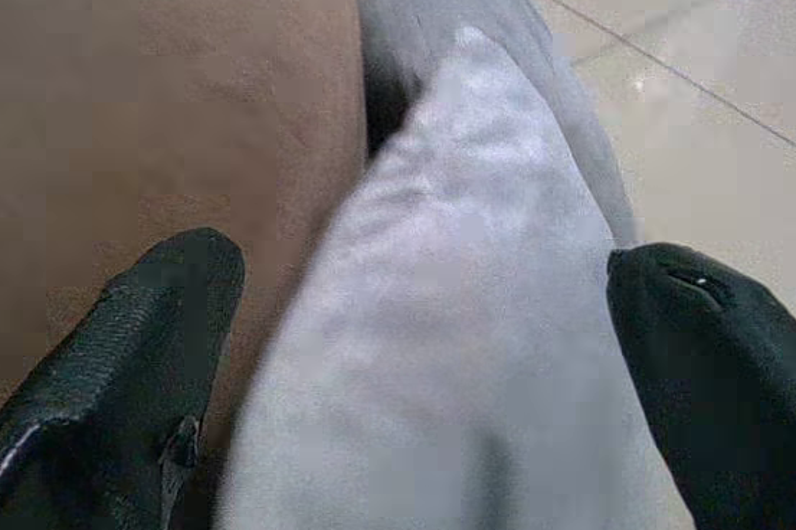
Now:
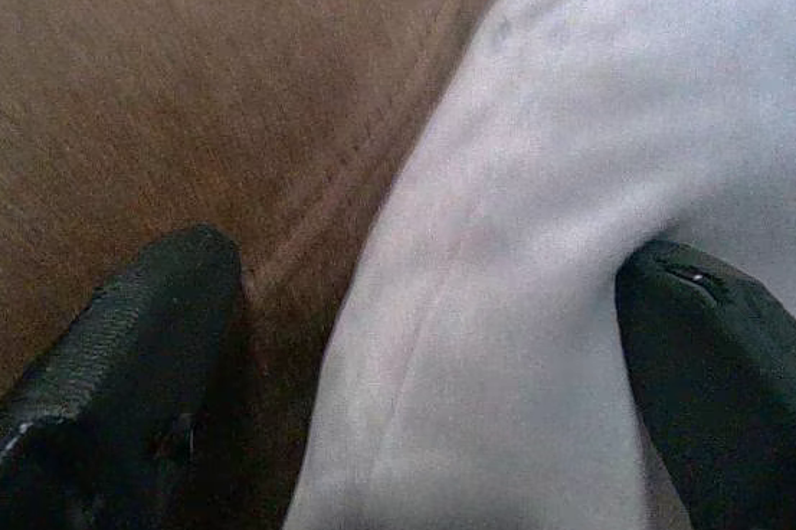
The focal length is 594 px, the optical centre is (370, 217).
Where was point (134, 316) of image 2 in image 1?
on the gripper
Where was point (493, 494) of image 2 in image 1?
out of view
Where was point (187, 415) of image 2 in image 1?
on the gripper
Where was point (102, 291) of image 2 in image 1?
on the gripper
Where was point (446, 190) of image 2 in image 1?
[287, 378]
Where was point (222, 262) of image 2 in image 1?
on the gripper
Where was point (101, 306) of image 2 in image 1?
on the gripper
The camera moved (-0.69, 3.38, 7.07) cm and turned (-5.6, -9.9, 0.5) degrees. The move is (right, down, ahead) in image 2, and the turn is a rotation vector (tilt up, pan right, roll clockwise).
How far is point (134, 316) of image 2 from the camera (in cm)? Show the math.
In image 1: it moves with the camera, so can't triangulate
Depth ≈ 7.0 cm
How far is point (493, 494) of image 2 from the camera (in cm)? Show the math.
In image 1: out of view, so can't triangulate
Depth ≈ 8.2 cm
